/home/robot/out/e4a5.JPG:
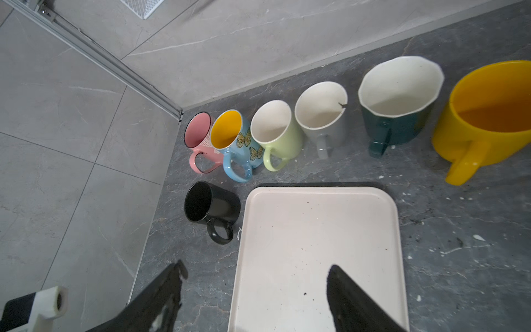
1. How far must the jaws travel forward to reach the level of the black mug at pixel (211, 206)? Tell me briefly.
Approx. 22.2 cm.
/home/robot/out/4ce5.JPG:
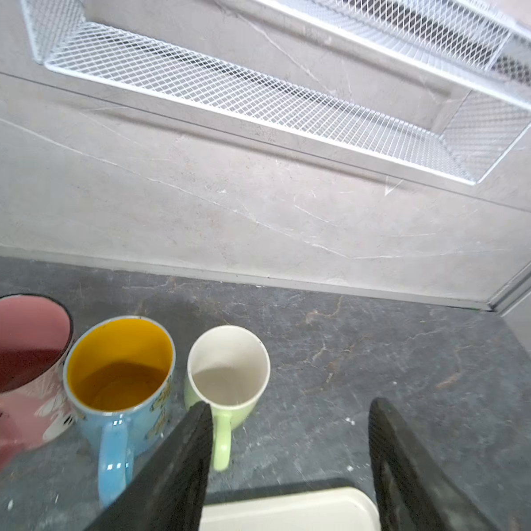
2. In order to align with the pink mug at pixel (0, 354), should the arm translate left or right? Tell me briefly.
Easy: left.
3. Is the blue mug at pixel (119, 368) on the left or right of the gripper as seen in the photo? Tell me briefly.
Easy: left.
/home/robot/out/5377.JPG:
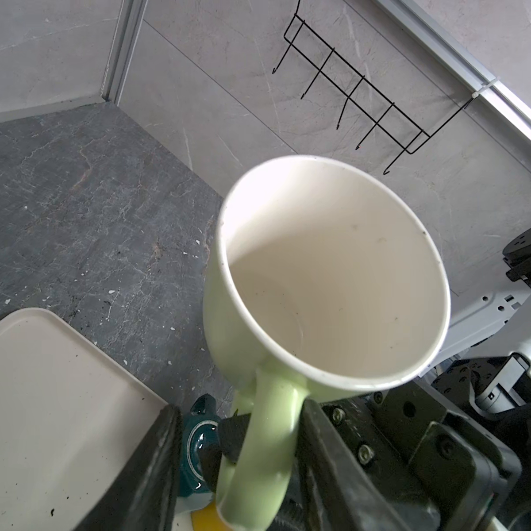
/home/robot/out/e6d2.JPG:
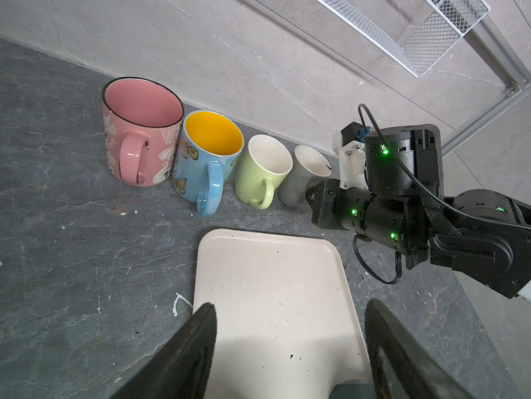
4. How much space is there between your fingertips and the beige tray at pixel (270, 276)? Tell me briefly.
27.9 cm from the fingertips.
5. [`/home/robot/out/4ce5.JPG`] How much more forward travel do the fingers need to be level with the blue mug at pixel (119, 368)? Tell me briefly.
Around 17.6 cm forward.
